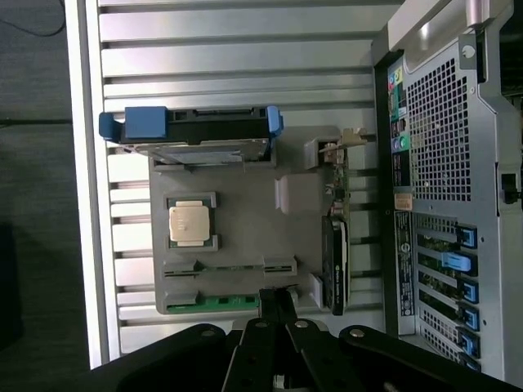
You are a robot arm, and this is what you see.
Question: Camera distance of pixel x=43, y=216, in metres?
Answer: Looks like 1.196 metres.

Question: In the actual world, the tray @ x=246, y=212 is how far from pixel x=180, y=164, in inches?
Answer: Roughly 3.6 inches.

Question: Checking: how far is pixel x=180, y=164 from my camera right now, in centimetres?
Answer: Its depth is about 32.3 centimetres.

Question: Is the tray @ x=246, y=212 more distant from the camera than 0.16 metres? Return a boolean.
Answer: True

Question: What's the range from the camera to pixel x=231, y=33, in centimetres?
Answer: Roughly 36.6 centimetres.

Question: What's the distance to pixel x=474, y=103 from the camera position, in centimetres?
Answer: About 22.2 centimetres from the camera.

